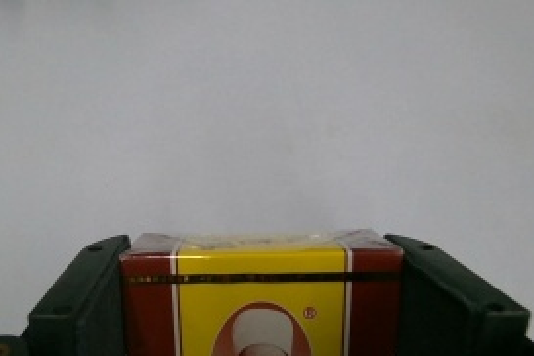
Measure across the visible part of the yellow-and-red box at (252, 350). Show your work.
Real size ≈ 5.1 cm
Opposite edges: (128, 350), (394, 350)
Size in pixels = 394 − 128 = 266 px
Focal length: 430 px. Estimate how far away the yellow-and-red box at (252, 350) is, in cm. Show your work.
Depth = focal length × real size ÷ size in pixels = 430 × 5.1 ÷ 266 = 8.2 cm
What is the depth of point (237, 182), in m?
0.201
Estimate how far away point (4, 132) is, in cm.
18.9
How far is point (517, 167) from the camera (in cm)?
23.6
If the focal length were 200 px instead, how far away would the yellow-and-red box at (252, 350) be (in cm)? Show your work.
Depth = focal length × real size ÷ size in pixels = 200 × 5.1 ÷ 266 = 3.8 cm
